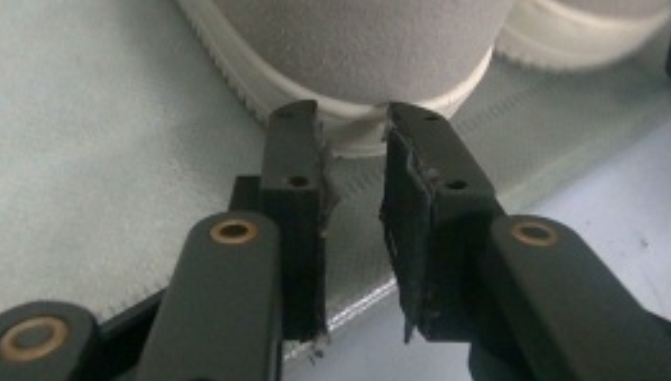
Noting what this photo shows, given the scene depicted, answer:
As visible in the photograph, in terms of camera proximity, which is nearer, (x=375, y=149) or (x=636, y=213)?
(x=375, y=149)

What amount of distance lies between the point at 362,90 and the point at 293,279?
40 mm

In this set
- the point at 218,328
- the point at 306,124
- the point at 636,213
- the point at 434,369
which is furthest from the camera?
the point at 636,213

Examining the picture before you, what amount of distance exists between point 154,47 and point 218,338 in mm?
87

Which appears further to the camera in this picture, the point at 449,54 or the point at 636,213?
the point at 636,213

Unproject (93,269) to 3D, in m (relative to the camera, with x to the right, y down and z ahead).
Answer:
(-0.045, 0.015, 0.103)

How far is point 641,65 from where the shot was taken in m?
0.164

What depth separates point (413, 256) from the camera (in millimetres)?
85

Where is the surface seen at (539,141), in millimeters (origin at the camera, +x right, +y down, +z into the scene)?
(51, -12, 142)

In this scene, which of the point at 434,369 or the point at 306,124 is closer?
the point at 306,124

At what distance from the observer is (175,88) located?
0.121 meters

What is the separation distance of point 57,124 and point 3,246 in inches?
1.04

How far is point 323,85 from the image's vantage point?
4.05 inches

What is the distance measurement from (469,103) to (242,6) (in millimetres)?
70

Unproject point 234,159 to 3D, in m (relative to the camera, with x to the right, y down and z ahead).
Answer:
(-0.022, -0.007, 0.119)

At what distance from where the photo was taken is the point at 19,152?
10.7 cm

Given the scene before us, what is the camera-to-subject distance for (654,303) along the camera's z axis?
13.7 cm

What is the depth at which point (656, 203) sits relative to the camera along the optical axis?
0.149m

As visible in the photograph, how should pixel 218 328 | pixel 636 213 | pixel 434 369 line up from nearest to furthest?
pixel 218 328
pixel 434 369
pixel 636 213

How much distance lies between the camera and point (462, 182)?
81 mm

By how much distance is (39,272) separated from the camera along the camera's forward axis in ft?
0.330

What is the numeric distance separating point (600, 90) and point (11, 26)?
0.149 m

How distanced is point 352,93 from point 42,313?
6.4 cm
